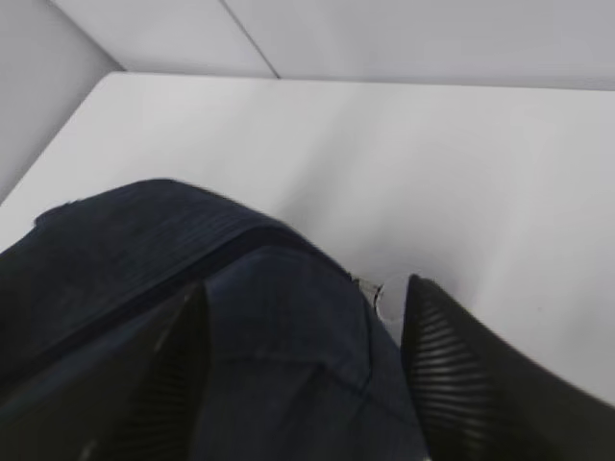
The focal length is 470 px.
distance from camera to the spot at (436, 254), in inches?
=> 12.7 in
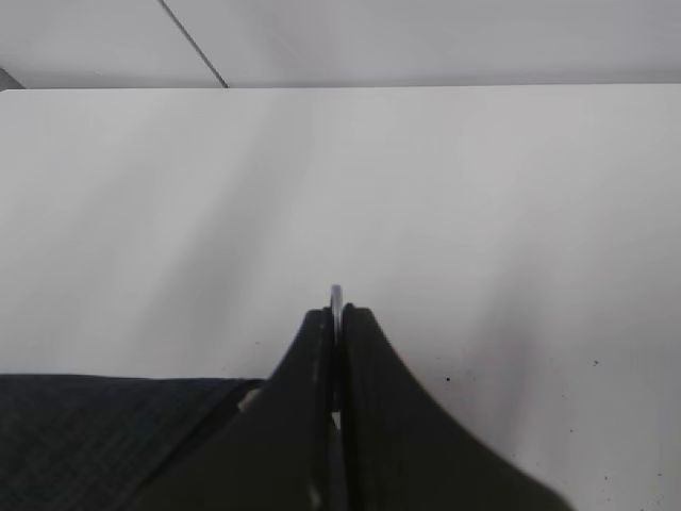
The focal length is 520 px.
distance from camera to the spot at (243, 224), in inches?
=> 14.5 in
